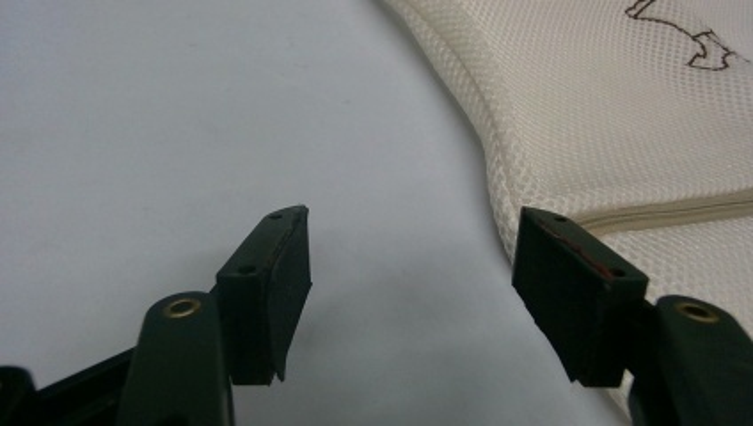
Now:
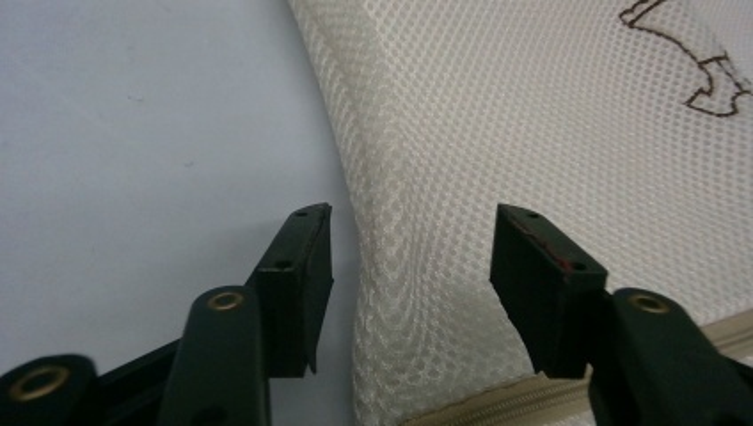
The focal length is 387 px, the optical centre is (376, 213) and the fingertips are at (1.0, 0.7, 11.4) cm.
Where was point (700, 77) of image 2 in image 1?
[695, 45]
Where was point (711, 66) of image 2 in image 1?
[702, 38]
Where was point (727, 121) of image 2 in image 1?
[722, 72]
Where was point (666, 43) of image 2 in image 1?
[665, 26]
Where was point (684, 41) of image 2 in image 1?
[678, 23]
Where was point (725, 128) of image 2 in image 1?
[721, 77]
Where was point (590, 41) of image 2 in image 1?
[607, 29]
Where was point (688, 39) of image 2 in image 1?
[680, 22]
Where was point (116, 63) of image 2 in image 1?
[282, 45]
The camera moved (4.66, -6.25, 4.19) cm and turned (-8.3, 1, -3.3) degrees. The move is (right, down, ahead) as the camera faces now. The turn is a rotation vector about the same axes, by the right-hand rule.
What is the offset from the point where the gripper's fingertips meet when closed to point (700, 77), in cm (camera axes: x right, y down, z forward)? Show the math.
Match in image 1: (695, 45)
Lens distortion: small
With the camera's turn undone = (695, 45) rotated by (8.3, -1, 3.3) degrees = (718, -3)
Disparity in y = -3 − 77 = -80 px
Pixels from centre = -3 − 213 = -216 px
Depth = (focal length × move down − pixels from centre × move ahead) / disparity = (387 × (-6.25) − (-216) × 4.19) / (-80) = (-2418.75 − (-905.04)) / (-80) = -1513.71 / (-80) = 18.9 cm
Right of the camera ≈ 16.0 cm
Down from the camera ≈ -6.8 cm
From the fingertips = (right, down, depth) − fingertips = (16.0, -6.8, 18.9) − (1.0, 0.7, 11.4) = (15.0, -7.5, 7.5) cm
Between the fingers? no
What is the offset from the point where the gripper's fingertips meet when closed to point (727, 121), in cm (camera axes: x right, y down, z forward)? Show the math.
Match in image 1: (722, 72)
Lens distortion: small
With the camera's turn undone = (722, 72) rotated by (8.3, -1, 3.3) degrees = (740, 29)
Disparity in y = 29 − 121 = -92 px
Pixels from centre = 29 − 213 = -184 px
Depth = (focal length × move down − pixels from centre × move ahead) / disparity = (387 × (-6.25) − (-184) × 4.19) / (-92) = (-2418.75 − (-770.96)) / (-92) = -1647.79 / (-92) = 17.9 cm
Right of the camera ≈ 16.4 cm
Down from the camera ≈ -4.3 cm
From the fingertips = (right, down, depth) − fingertips = (16.4, -4.3, 17.9) − (1.0, 0.7, 11.4) = (15.4, -5.0, 6.5) cm
Between the fingers? no
